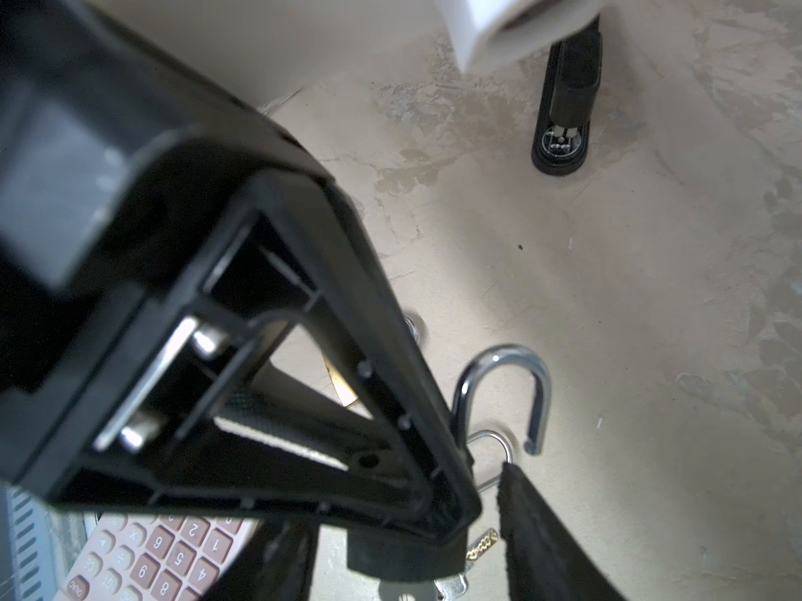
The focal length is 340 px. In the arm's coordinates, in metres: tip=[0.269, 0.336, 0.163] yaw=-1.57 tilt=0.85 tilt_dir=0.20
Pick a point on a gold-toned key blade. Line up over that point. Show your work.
Gold-toned key blade: at (481, 542)
Where the gripper would land: (407, 490)
Gap right in the picture ~ 0.015 m
Gap up in the picture ~ -0.046 m
Picture right, in the arm's axes = (cos(yaw), sin(yaw)) = (cos(-1.57), sin(-1.57)) = (0.001, -1.000)
Picture up, in the arm's axes = (-sin(yaw), cos(yaw)) = (1.000, 0.001)
Move = gap right * picture right + gap up * picture up = 0.015 * (0.001, -1.000) + (-0.046) * (1.000, 0.001) = (-0.046, -0.015) m
Goal = tip + move = (0.269, 0.336) + (-0.046, -0.015) = (0.223, 0.321) m
Length of the move = sqrt((-0.046)**2 + (-0.015)**2) = 0.048 m
Lined up to begin with (within 0.02 m)? 0.048 >= 0.02, so no
